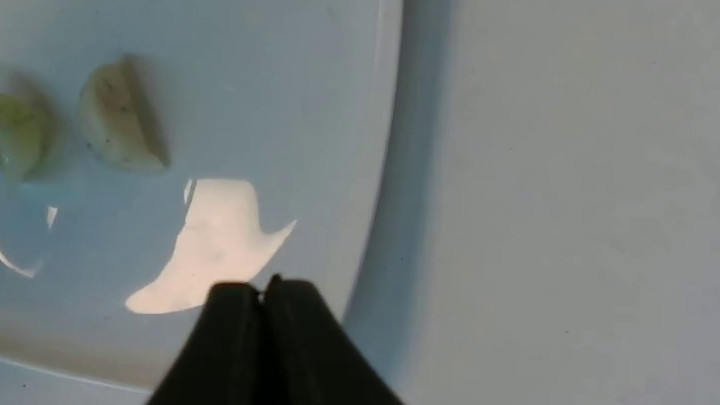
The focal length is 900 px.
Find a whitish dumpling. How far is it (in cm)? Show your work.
Location: (117, 126)
Edges: (98, 67), (131, 171)
Span in the image = sqrt((131 - 98)**2 + (171 - 67)**2) = 109 px
Actual span ~ 4.9 cm
Depth = focal length * actual span / span in the image = 900 * 4.9 / 109 = 40.5 cm
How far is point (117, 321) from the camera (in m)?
0.384
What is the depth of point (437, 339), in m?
0.327
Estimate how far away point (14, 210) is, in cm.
42.1
